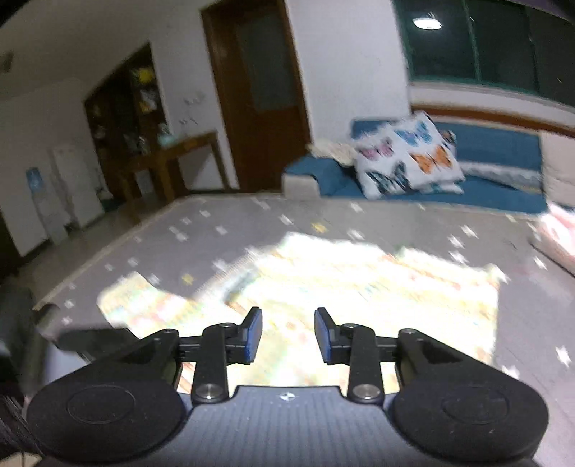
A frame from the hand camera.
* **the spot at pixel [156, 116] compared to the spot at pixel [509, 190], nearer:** spot at pixel [509, 190]
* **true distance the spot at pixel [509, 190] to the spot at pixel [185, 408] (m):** 1.821
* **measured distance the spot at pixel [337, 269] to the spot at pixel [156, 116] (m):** 3.217
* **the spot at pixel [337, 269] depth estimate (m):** 0.379
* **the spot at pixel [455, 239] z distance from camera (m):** 0.380
